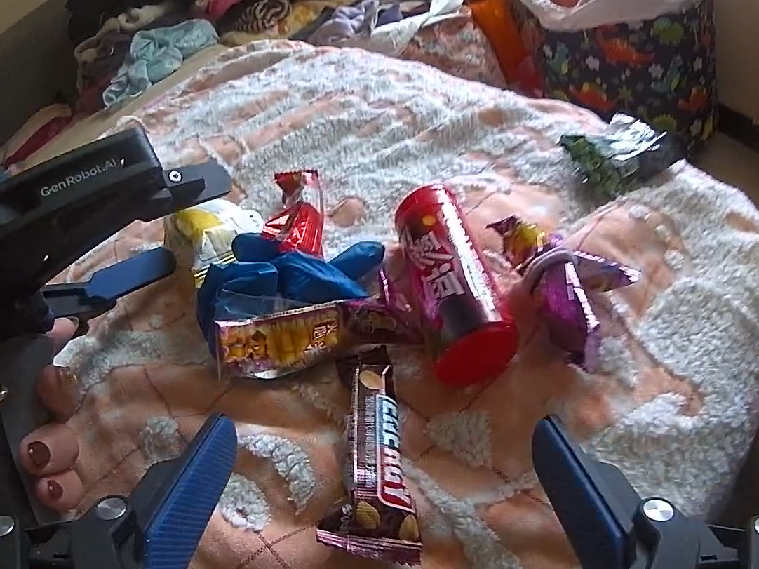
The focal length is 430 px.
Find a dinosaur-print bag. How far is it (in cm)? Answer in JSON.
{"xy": [651, 70], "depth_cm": 72.9}
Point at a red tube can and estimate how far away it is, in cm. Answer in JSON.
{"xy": [467, 326], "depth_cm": 13.7}
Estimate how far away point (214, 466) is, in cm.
9.4
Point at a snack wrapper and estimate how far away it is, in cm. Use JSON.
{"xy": [374, 523], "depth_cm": 11.8}
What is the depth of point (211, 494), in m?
0.091
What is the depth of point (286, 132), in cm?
31.2
